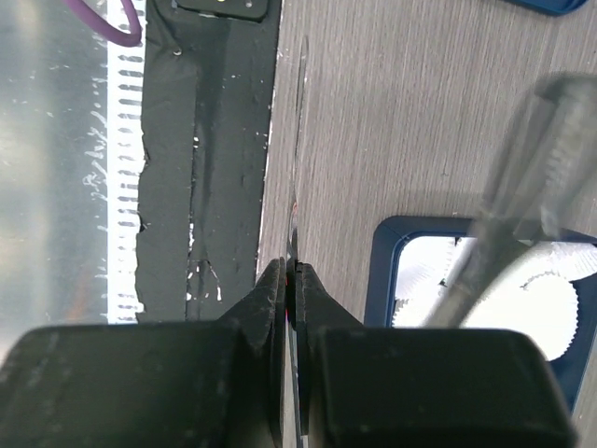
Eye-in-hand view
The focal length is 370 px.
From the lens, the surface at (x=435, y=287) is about 31.9 cm away.
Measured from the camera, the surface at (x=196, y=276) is 32.5 cm away.
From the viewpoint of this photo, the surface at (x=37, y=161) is 29.0 cm away.
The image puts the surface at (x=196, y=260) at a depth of 32.2 cm.
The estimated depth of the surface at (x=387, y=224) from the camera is 31.5 cm.
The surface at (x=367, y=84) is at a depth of 29.9 cm.
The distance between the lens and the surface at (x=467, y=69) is 30.3 cm.
